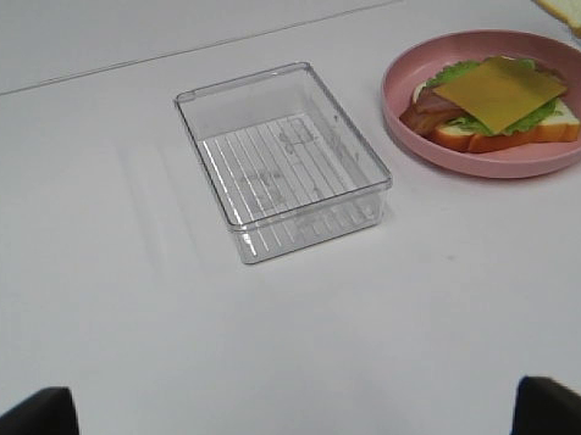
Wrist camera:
<question>In the picture, is moving to the sandwich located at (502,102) from the centre a move away from or towards the right edge?</question>
<answer>Towards.</answer>
<question>Suppose the arm on whichever side of the frame is closer handles the sandwich. Is that the right-side arm?</question>
<answer>Yes.</answer>
